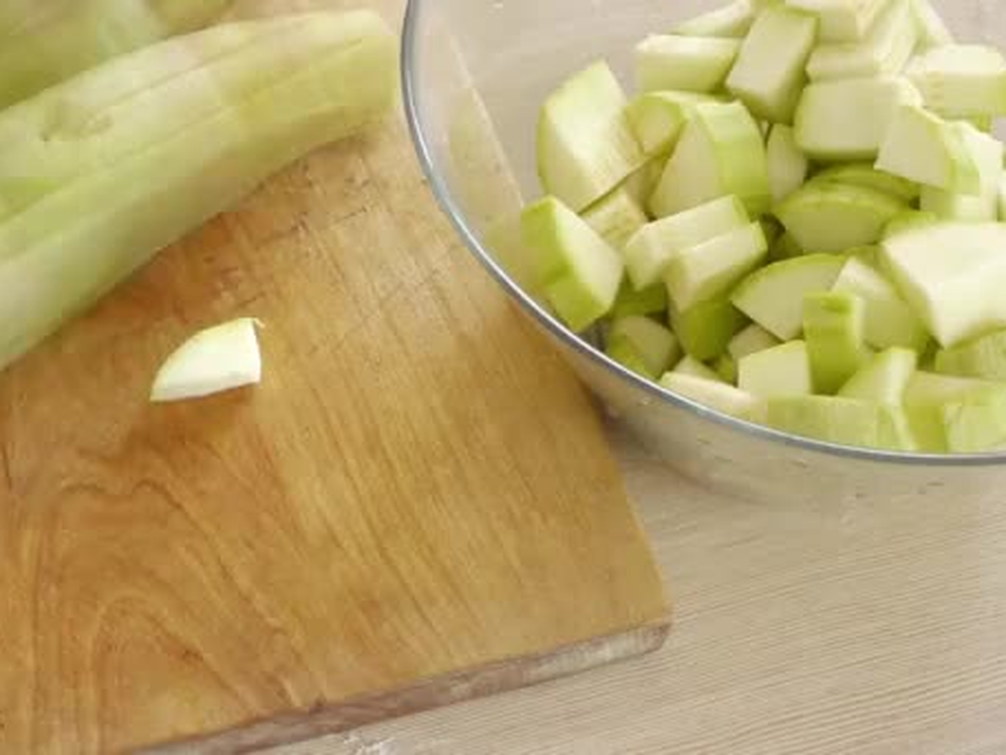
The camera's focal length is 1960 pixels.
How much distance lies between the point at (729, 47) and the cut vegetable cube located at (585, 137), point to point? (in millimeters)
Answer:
Approximately 49 millimeters
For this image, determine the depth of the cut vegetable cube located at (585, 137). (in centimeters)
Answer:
Approximately 52.2 centimeters
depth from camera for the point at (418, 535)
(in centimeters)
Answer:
Approximately 50.0 centimeters
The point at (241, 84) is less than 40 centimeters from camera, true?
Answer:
No
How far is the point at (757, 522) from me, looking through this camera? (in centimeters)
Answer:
Approximately 51.9 centimeters
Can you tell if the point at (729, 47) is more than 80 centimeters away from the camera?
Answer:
No
